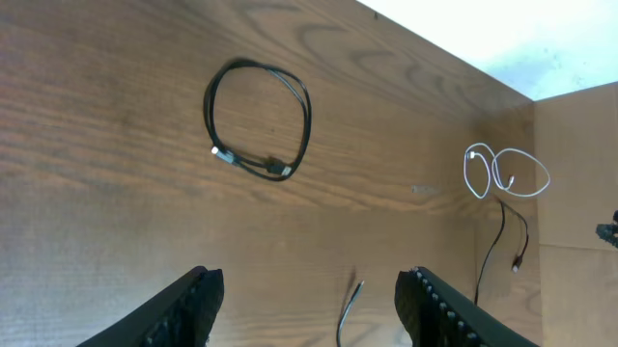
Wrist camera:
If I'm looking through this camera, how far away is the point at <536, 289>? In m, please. About 0.824 m.
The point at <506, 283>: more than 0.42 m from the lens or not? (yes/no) Yes.
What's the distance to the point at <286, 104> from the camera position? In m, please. About 0.434 m.
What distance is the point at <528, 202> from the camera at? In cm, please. About 83.5 cm.
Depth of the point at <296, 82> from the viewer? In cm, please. About 44.7 cm.
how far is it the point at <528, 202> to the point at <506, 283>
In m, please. About 0.242 m.
